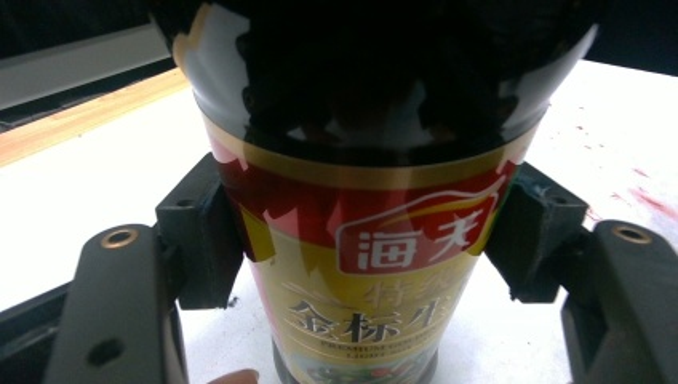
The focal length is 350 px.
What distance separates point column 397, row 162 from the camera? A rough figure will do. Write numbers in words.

Five centimetres

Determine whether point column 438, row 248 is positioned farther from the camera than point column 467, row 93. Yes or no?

Yes

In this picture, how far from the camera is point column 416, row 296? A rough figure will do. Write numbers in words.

Eight centimetres

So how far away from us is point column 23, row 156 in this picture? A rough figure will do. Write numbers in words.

Twenty-six centimetres

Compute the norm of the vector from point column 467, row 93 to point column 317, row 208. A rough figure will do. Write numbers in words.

Three centimetres

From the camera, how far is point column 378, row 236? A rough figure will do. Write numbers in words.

Six centimetres

